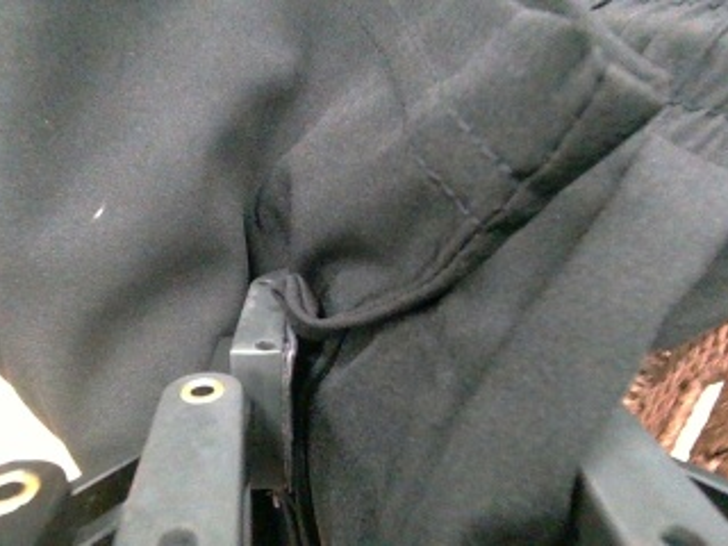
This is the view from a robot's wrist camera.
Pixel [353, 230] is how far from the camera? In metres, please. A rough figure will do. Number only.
0.09
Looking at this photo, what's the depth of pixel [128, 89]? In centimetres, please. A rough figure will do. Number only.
14
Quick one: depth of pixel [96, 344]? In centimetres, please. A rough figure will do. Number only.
12
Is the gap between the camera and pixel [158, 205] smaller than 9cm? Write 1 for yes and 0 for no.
0
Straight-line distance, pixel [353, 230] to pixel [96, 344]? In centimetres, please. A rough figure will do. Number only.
8
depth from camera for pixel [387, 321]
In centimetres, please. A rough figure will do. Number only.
9
